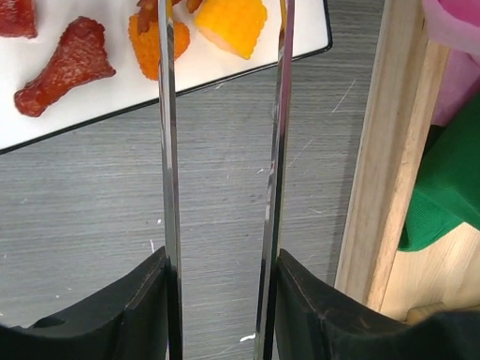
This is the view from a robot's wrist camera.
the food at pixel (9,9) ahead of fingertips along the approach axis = 9 cm
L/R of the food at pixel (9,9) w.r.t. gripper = left
